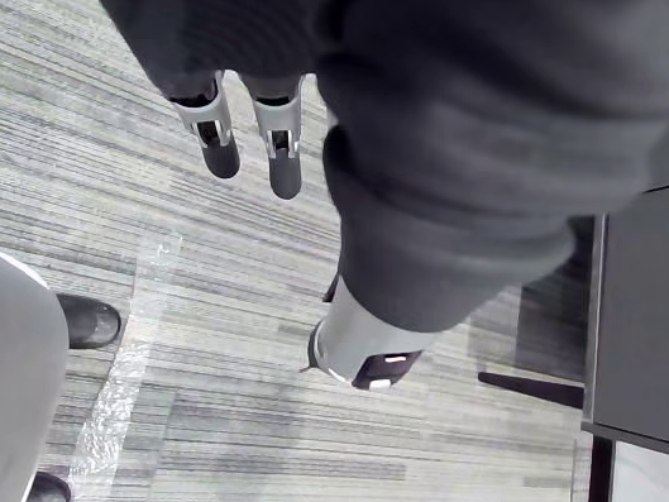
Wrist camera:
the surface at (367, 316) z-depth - 9.0 centimetres.
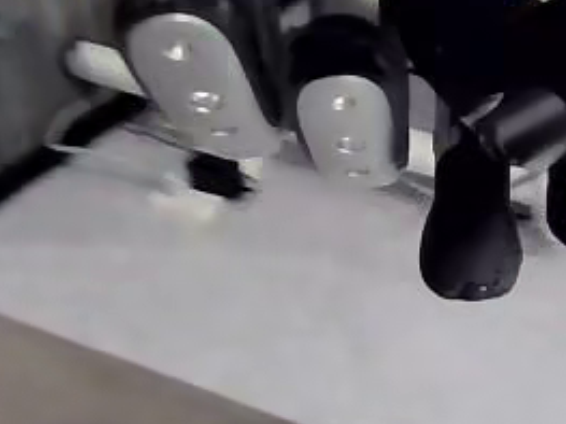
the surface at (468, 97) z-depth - 8.7 centimetres.
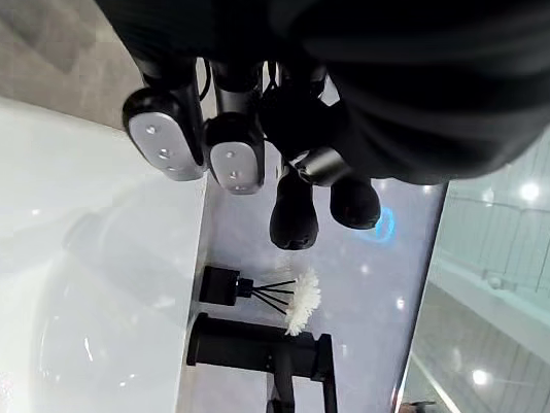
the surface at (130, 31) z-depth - 7.1 centimetres.
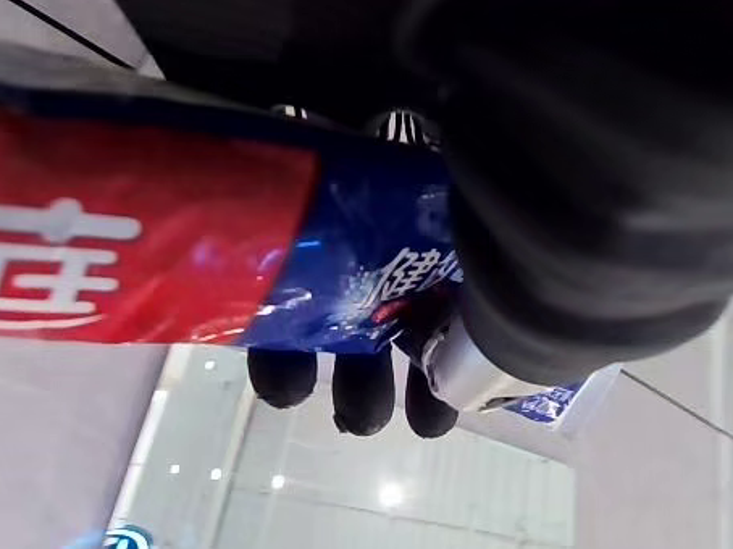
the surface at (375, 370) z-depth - 13.8 centimetres.
